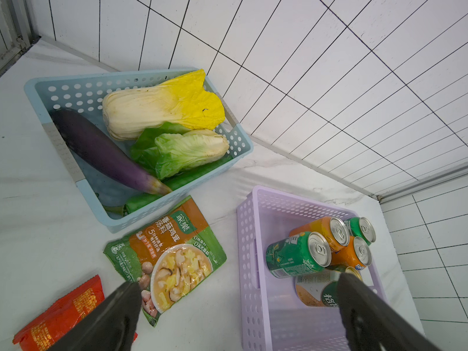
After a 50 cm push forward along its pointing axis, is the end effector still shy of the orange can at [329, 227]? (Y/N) N.
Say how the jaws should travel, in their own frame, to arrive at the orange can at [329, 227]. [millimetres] 197 mm to the right, 166 mm down, 236 mm forward.
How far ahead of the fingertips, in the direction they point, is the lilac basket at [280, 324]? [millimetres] 150 mm.
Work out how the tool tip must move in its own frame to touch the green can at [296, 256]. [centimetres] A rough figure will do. 12 cm to the right, 18 cm down, 18 cm forward.
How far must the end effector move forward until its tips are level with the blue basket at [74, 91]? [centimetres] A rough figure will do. 25 cm.
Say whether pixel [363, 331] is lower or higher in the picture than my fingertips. Lower.
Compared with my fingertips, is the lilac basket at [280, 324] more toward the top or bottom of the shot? Bottom.
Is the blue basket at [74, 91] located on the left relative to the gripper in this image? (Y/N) Y.
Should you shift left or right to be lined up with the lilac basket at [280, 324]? Right.
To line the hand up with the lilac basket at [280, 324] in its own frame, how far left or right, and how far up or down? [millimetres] 100 mm to the right, 312 mm down.
